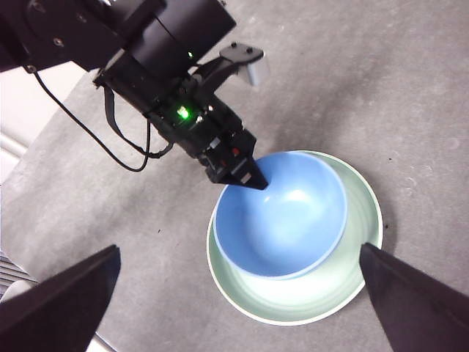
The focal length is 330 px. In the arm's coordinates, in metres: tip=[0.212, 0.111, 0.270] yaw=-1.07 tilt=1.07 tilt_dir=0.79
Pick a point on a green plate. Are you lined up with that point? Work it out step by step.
Green plate: pixel (308, 306)
Spot straight below the gripper: (363, 351)
Offset right in the image ≈ -0.045 m
Offset up in the image ≈ 0.042 m
Image right, in the arm's axes = (cos(yaw), sin(yaw)) = (cos(-1.07), sin(-1.07)) = (0.480, -0.877)
Image up, in the arm's axes = (-sin(yaw), cos(yaw)) = (0.877, 0.480)
Move = offset right × image right + offset up × image up = -0.045 × (0.480, -0.877) + 0.042 × (0.877, 0.480) = (0.015, 0.060) m
Goal = tip + move = (0.212, 0.111) + (0.015, 0.060) = (0.227, 0.171) m
Distance to move = √(0.015² + 0.060²) = 0.062 m
Lined up (within 0.02 m)? 0.062 ≥ 0.02, so no
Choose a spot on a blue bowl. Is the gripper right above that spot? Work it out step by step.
Blue bowl: pixel (283, 213)
Spot straight below the gripper: (363, 351)
Offset right in the image ≈ -0.053 m
Offset up in the image ≈ 0.137 m
Image right, in the arm's axes = (cos(yaw), sin(yaw)) = (cos(-1.07), sin(-1.07)) = (0.480, -0.877)
Image up, in the arm's axes = (-sin(yaw), cos(yaw)) = (0.877, 0.480)
Move = offset right × image right + offset up × image up = -0.053 × (0.480, -0.877) + 0.137 × (0.877, 0.480) = (0.095, 0.112) m
Goal = tip + move = (0.212, 0.111) + (0.095, 0.112) = (0.307, 0.223) m
Distance to move = √(0.095² + 0.112²) = 0.147 m
Lined up (within 0.02 m)? 0.147 ≥ 0.02, so no
